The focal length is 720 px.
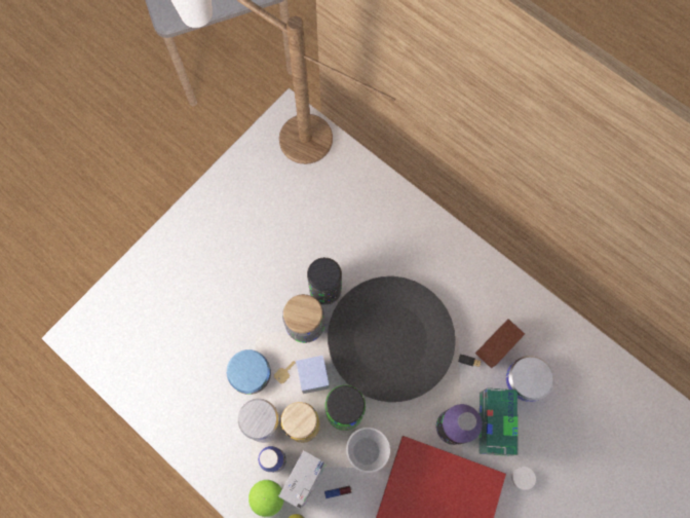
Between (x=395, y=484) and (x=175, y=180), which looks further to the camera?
(x=175, y=180)

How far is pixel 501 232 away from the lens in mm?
1698

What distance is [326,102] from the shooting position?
1820 mm

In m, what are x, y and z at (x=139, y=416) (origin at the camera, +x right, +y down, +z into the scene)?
(-0.402, 0.308, 1.388)

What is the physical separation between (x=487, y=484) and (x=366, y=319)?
15.03 inches

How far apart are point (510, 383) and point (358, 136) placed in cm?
77.0

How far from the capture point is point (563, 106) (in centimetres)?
116.4

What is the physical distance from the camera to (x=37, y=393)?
7.582ft

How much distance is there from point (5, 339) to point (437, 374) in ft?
5.36

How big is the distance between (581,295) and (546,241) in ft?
0.60

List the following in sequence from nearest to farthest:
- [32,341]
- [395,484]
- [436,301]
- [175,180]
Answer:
[395,484]
[436,301]
[32,341]
[175,180]

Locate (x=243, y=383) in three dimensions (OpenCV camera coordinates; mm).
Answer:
(-194, 240, 1374)

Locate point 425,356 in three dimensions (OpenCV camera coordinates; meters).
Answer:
(0.158, 0.191, 1.423)

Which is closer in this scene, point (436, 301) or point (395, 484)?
point (395, 484)

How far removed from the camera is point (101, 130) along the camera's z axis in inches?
101.82

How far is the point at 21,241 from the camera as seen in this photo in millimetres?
2461

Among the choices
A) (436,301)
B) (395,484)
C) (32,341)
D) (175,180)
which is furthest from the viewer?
(175,180)

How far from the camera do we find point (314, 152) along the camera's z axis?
153.8 cm

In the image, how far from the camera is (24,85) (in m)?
2.64

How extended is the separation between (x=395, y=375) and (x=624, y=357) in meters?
0.45

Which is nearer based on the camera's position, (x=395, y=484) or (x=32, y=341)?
(x=395, y=484)

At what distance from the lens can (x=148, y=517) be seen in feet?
7.24

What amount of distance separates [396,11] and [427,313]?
0.57 metres
